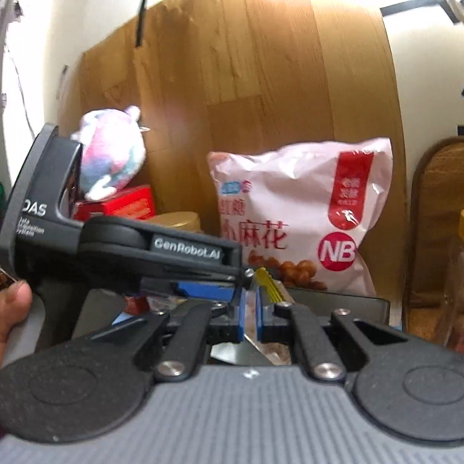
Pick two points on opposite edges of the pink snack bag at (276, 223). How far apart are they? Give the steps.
Actual span ≈ 19.6 cm
Edge pixels: (221, 227), (379, 216)
Span in the image = √((379 - 221)² + (227 - 216)²) = 158 px
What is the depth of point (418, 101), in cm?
24.4
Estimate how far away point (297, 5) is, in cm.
24.8
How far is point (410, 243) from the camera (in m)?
0.300
